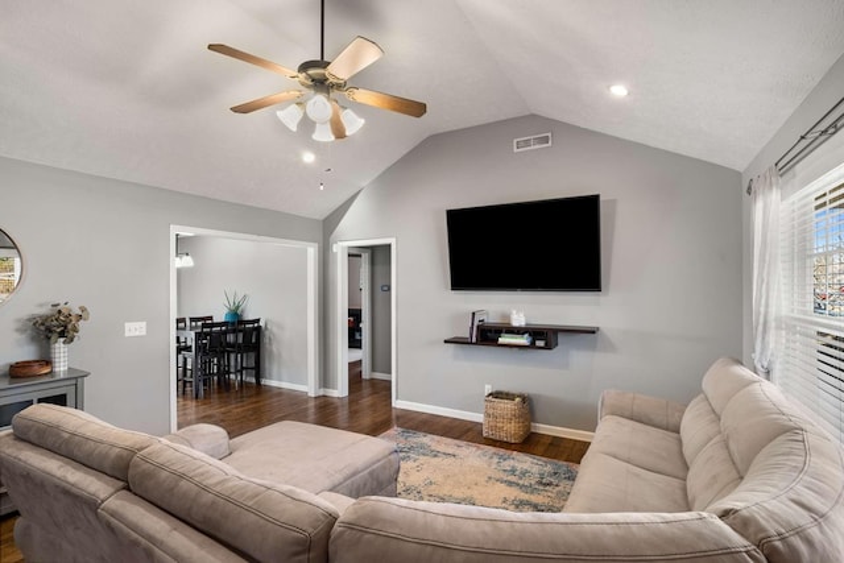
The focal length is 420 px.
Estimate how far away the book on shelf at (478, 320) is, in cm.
428.9
